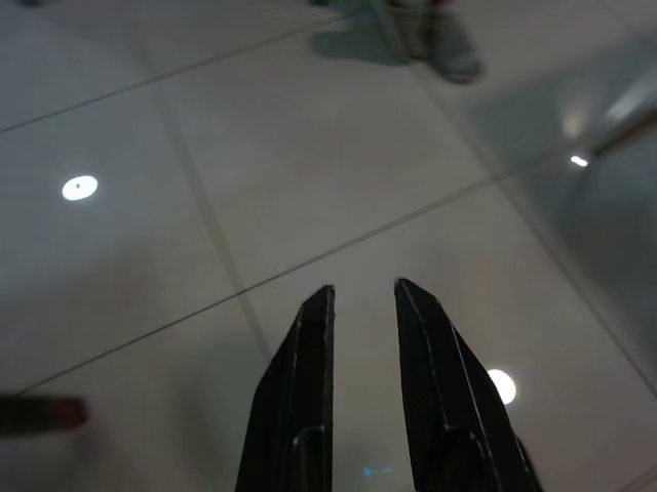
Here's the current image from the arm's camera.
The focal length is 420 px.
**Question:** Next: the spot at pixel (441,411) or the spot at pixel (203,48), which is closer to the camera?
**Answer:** spot at pixel (441,411)

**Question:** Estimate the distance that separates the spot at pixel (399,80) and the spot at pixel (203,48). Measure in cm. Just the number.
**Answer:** 44.2

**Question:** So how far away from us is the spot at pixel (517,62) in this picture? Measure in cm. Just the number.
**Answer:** 94.5

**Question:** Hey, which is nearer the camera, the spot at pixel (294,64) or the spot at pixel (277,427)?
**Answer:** spot at pixel (277,427)

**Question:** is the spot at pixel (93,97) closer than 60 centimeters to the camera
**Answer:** No.

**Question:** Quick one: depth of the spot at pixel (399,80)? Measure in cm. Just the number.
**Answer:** 91.3

